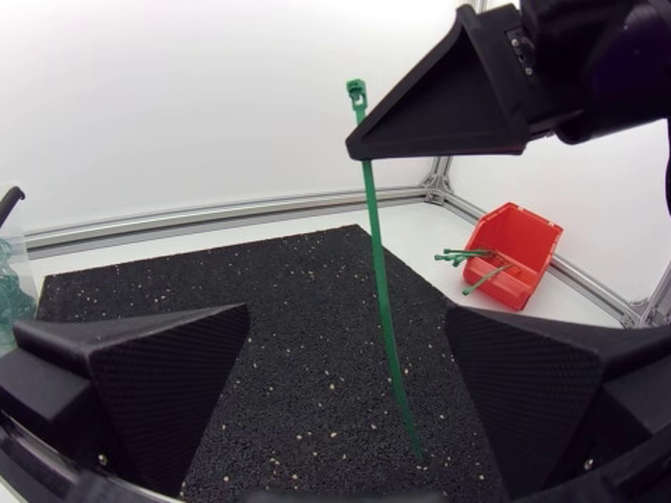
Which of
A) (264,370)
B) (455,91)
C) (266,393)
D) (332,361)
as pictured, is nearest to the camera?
(455,91)

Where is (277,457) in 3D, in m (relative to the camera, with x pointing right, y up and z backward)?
(-0.053, -0.186, -0.239)

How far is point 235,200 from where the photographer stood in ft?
2.024

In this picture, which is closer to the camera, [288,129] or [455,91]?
[455,91]

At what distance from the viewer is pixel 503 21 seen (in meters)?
0.068

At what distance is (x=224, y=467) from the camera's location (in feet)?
0.717

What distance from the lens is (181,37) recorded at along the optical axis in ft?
1.283

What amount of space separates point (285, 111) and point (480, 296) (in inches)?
20.04

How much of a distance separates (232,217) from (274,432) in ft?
1.425

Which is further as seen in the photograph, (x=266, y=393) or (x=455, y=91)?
(x=266, y=393)

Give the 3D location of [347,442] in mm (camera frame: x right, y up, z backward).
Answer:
(10, -183, -264)

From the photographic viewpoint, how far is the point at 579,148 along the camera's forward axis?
54.0 centimetres

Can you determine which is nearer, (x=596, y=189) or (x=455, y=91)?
(x=455, y=91)

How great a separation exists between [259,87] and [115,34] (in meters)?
0.294

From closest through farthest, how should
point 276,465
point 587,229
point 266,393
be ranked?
1. point 276,465
2. point 266,393
3. point 587,229

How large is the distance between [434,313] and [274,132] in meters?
0.448

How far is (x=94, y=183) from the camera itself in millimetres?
436

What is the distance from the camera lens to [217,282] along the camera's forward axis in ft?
1.414

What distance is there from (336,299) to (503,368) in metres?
0.383

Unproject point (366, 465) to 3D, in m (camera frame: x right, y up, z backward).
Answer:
(0.027, -0.198, -0.242)

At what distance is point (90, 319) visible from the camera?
312 mm

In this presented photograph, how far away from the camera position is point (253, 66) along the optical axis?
493 millimetres

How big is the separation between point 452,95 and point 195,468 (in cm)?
31.6
